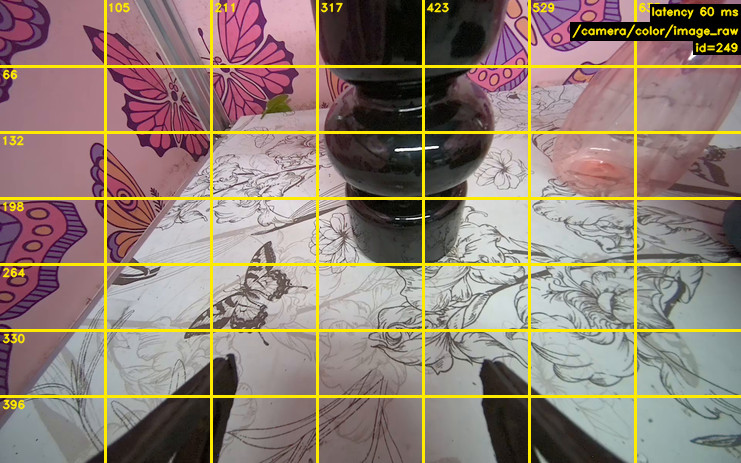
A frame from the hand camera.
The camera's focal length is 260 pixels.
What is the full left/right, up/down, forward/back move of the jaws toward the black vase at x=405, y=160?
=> right 1.0 in, then up 2.2 in, then forward 3.0 in
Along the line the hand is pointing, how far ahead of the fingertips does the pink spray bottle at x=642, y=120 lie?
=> 5.1 in
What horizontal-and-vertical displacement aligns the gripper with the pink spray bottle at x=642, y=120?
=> right 7.8 in, then up 2.7 in
